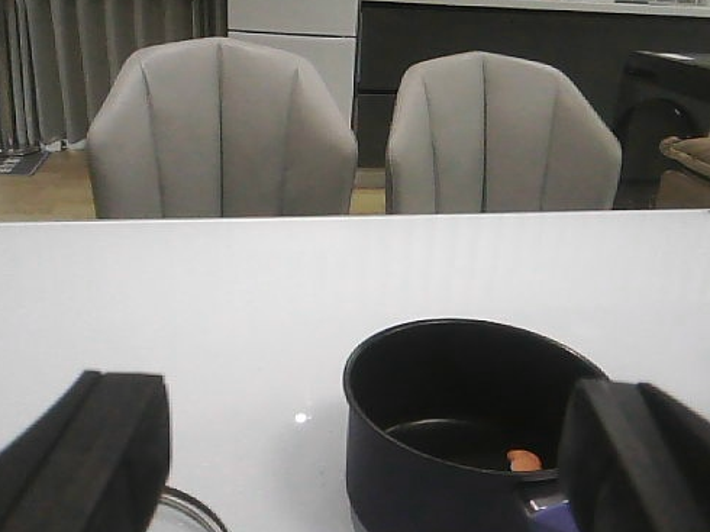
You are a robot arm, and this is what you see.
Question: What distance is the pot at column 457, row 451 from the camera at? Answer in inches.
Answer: It's 20.1 inches away.

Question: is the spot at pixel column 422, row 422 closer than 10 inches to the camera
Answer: no

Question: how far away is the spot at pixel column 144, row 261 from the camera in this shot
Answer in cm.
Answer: I'd estimate 79.5 centimeters.

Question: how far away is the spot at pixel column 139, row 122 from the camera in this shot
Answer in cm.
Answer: 129.1 centimeters or so.

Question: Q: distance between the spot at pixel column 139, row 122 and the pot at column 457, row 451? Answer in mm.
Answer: Estimated: 988 millimeters.

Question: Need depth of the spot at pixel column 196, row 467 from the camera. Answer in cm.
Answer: Close to 48.7 centimeters.

